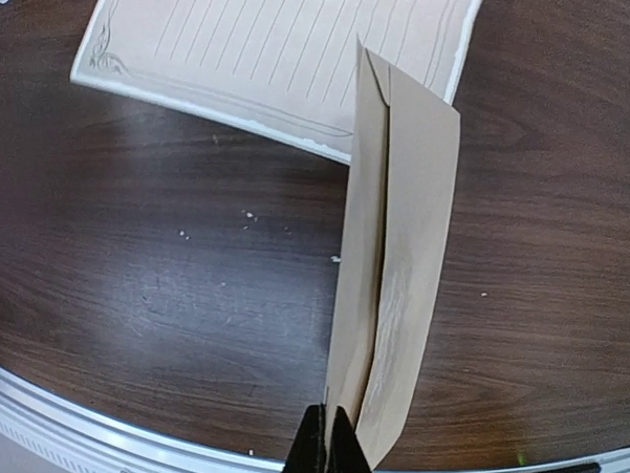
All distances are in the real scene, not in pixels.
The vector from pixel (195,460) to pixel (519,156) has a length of 355 millimeters.
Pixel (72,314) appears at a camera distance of 245 millimeters.
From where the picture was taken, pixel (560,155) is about 196 millimeters away.
